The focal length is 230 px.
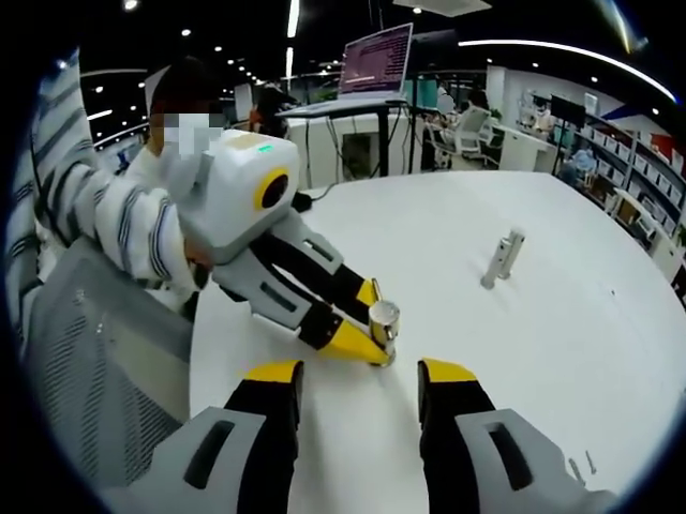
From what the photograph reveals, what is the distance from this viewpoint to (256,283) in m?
0.130

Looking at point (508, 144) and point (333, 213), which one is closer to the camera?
point (333, 213)

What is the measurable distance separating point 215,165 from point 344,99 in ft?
2.463

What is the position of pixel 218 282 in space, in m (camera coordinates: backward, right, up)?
(-0.122, -0.083, -0.012)

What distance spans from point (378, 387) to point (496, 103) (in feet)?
20.016

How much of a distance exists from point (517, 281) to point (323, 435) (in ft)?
0.886

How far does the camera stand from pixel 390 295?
23.2 cm

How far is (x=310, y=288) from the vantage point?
0.176 metres

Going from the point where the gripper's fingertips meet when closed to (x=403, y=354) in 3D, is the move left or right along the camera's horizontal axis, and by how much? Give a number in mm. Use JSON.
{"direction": "right", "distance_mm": 39}

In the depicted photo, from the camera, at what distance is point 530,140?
6.852ft

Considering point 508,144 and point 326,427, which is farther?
point 508,144

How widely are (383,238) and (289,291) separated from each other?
0.633 feet

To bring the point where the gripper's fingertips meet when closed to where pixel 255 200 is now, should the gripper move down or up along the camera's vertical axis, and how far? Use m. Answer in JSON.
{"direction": "up", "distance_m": 0.094}

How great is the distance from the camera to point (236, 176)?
90 mm

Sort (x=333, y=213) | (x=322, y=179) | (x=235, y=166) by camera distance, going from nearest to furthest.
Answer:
(x=235, y=166) → (x=333, y=213) → (x=322, y=179)

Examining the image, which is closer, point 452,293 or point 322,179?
point 452,293

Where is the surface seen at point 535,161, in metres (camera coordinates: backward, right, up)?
(-2.276, 2.652, 1.477)

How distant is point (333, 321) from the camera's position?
141 mm

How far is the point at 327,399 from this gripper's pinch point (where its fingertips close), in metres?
0.057

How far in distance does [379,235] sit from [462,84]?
5655mm

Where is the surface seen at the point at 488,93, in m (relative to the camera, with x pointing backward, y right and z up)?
(-3.552, 3.193, 4.003)

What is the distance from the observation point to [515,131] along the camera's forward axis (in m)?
2.310

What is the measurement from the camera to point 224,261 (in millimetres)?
121

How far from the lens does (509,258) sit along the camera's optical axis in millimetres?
222

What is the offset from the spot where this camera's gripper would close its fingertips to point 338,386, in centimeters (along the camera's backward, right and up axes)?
(-3.6, -1.6, -3.6)

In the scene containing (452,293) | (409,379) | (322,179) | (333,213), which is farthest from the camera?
(322,179)

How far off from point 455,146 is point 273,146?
7.750ft
